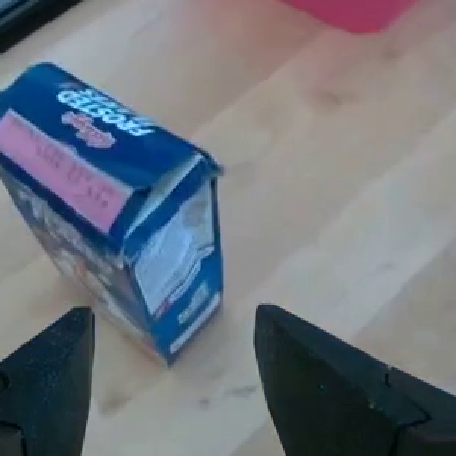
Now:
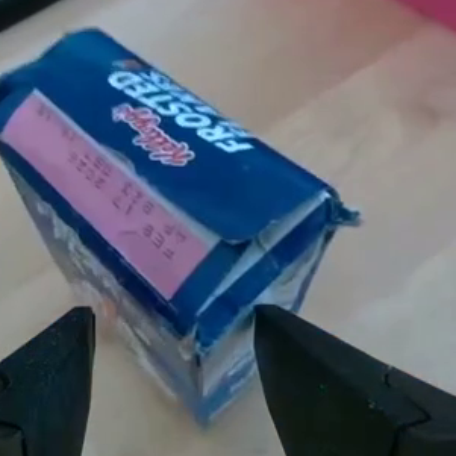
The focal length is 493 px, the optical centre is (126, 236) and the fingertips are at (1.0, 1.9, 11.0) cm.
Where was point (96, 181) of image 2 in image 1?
[55, 164]
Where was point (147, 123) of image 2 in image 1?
[84, 123]
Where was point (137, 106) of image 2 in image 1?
[77, 113]
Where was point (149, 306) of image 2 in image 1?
[98, 242]
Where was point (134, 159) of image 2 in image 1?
[77, 147]
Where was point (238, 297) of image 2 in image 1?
[151, 226]
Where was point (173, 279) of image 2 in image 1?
[108, 219]
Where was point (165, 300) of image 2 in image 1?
[105, 234]
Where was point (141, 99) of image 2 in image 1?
[80, 108]
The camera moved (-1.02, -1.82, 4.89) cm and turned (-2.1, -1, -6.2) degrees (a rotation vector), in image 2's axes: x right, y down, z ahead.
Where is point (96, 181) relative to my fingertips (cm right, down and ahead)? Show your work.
In image 1: (55, 164)
Lens distortion: small
Without the rotation = (55, 164) rotated by (2.1, 1, 6.2) degrees = (73, 139)
Parallax in y = 139 - 181 = -42 px
Pixels from centre = 139 - 236 = -97 px
Depth = (focal length × move down - pixels from centre × move ahead) / parallax = (493 × (-1.82) - (-97) × 4.89) / (-42) = (-897.26 - (-474.33)) / (-42) = -422.93 / (-42) = 10.1 cm
Right of the camera = (x - centre x) × depth / focal length = (96 - 126) × 10.1 / 493 = -0.6 cm
Down from the camera = (y - centre y) × depth / focal length = (181 - 236) × 10.1 / 493 = -1.1 cm
Offset = (right, down, depth) - fingertips = (-0.6, -1.1, 10.1) - (1.0, 1.9, 11.0) = (-1.6, -3.0, -0.9) cm
Between the fingers? no
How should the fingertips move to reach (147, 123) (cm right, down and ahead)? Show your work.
In image 1: (84, 123)
Lens distortion: small
Without the rotation = (84, 123) rotated by (2.1, 1, 6.2) degrees = (106, 101)
Parallax in x = 106 - 147 = -41 px
Pixels from centre = 106 - 126 = -20 px
Depth = (focal length × move right - pixels from centre × move ahead) / parallax = (493 × (-1.02) - (-20) × 4.89) / (-41) = (-502.86 - (-97.8)) / (-41) = -405.06 / (-41) = 9.9 cm
Right of the camera = (x - centre x) × depth / focal length = (147 - 126) × 9.9 / 493 = 0.4 cm
Down from the camera = (y - centre y) × depth / focal length = (123 - 236) × 9.9 / 493 = -2.3 cm
Offset = (right, down, depth) - fingertips = (0.4, -2.3, 9.9) - (1.0, 1.9, 11.0) = (-0.6, -4.2, -1.1) cm
Between the fingers? no
